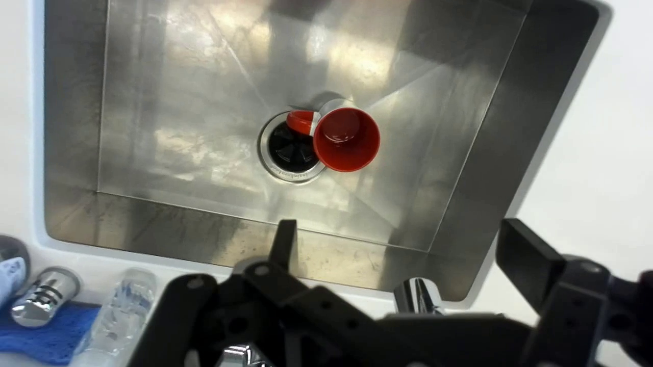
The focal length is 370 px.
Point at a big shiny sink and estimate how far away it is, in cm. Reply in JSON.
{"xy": [178, 127], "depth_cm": 56.3}
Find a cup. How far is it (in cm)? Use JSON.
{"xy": [347, 139], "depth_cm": 57.9}
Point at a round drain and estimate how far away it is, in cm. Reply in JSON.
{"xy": [289, 153], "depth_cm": 60.2}
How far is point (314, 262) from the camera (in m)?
0.571
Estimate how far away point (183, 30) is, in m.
0.512
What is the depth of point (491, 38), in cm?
56.6
